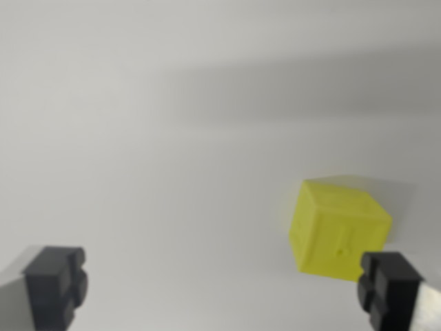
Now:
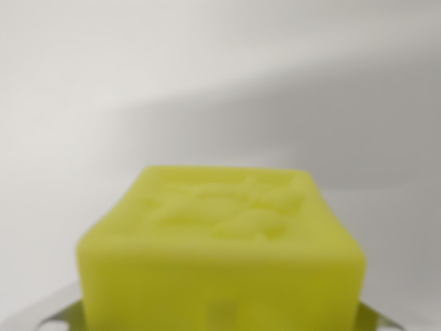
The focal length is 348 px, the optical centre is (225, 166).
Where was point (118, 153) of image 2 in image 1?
[258, 193]
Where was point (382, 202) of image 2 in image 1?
[425, 246]
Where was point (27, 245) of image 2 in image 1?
[181, 245]
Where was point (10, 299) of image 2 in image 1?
[157, 280]
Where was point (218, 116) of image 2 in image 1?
[329, 178]
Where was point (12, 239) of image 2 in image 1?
[171, 240]
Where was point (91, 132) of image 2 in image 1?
[243, 178]
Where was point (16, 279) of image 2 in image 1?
[166, 267]
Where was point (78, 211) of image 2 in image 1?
[221, 227]
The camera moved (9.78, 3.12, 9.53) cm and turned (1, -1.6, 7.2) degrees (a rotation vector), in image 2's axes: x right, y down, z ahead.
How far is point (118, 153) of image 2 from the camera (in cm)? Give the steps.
In image 1: (258, 193)
Lens distortion: small
With the camera's turn undone = (258, 193) rotated by (-1, 1.6, -7.2) degrees = (271, 194)
Parallax in x = 271 − 118 = 153 px
Pixels from centre = 271 − 225 = 46 px
Depth = (focal length × move right − pixels from centre × move ahead) ÷ parallax = (348 × 9.78 − 46 × 9.53) ÷ 153 = (3403.44 − 438.38) ÷ 153 = 2965.06 ÷ 153 = 19.4 cm
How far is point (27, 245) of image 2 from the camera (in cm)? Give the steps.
In image 1: (181, 245)
Lens distortion: small
With the camera's turn undone = (181, 245) rotated by (-1, 1.6, -7.2) degrees = (201, 255)
Parallax in x = 201 − 27 = 174 px
Pixels from centre = 201 − 225 = -24 px
Depth = (focal length × move right − pixels from centre × move ahead) ÷ parallax = (348 × 9.78 − (-24) × 9.53) ÷ 174 = (3403.44 − (-228.72)) ÷ 174 = 3632.16 ÷ 174 = 20.9 cm
